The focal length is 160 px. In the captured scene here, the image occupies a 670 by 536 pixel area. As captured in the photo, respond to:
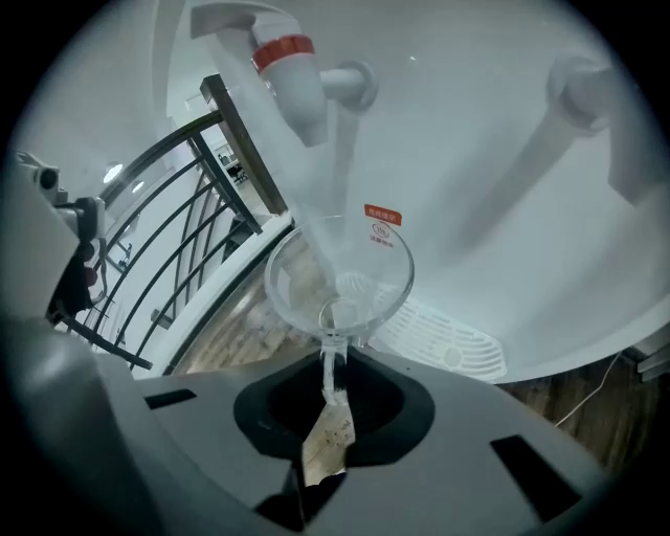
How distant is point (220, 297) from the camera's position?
0.930 meters

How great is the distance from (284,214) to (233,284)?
686 mm

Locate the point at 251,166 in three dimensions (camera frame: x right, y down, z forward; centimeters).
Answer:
(-59.9, -71.1, 91.1)

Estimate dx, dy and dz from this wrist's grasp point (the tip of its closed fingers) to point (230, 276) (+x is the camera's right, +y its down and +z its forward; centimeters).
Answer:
(-73.4, 0.2, 86.9)

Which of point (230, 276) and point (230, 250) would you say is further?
point (230, 250)

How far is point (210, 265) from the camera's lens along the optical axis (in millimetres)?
1927

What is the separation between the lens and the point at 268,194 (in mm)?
1091

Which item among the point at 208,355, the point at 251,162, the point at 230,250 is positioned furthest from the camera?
the point at 230,250

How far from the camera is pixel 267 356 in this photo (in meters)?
0.648

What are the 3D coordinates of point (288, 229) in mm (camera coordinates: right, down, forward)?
(-387, -308, 1193)

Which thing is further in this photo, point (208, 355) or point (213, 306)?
point (213, 306)

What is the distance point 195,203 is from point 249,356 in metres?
2.117

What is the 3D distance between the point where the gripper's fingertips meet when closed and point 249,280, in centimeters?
109.3

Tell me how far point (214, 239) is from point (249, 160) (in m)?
1.566

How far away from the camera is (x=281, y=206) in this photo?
1.210m

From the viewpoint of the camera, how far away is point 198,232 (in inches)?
32.07

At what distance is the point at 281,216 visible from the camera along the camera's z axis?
1248 millimetres

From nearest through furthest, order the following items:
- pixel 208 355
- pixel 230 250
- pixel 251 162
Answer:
pixel 208 355
pixel 251 162
pixel 230 250

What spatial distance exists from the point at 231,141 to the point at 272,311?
1144 mm

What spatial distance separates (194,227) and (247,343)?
198.7 cm

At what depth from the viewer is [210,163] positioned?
2.321 ft

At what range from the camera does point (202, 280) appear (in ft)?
6.173

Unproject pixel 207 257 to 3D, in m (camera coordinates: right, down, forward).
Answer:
(-0.892, -0.082, 0.907)

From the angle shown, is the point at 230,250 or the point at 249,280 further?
the point at 230,250

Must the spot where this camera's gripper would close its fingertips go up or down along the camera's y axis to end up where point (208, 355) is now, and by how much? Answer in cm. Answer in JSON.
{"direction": "down", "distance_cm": 46.7}

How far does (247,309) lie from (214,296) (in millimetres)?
311
